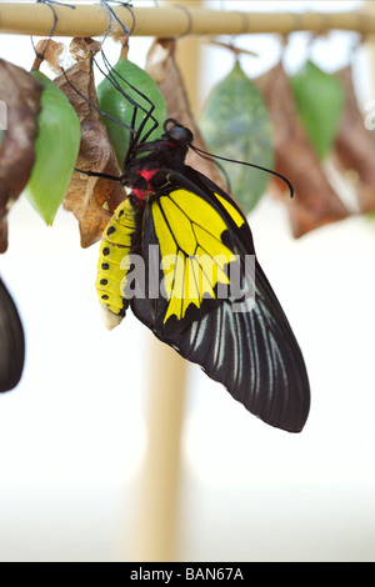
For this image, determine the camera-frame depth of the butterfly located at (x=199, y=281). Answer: 28.1 centimeters
